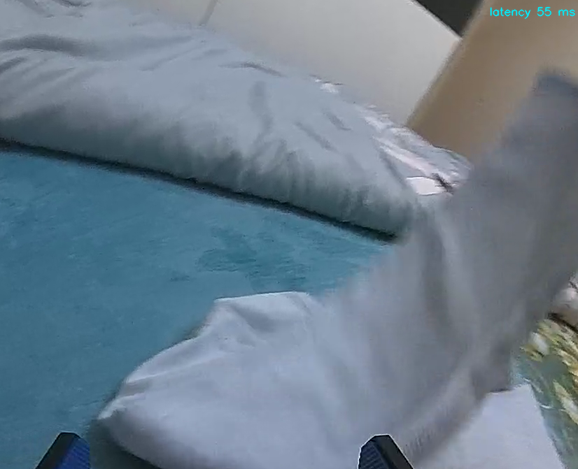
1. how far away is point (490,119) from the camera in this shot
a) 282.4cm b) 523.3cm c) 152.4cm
a
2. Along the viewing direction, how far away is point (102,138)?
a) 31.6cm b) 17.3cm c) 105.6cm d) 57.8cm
a
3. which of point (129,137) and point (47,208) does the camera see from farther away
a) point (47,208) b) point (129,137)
b
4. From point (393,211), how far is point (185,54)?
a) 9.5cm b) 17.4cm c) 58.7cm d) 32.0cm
d
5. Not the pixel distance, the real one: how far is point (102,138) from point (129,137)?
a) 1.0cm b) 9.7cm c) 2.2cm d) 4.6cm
c
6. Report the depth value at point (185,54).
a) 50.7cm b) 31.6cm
a
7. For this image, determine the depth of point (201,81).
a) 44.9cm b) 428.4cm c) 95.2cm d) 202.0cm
a
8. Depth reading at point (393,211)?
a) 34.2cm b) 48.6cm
b
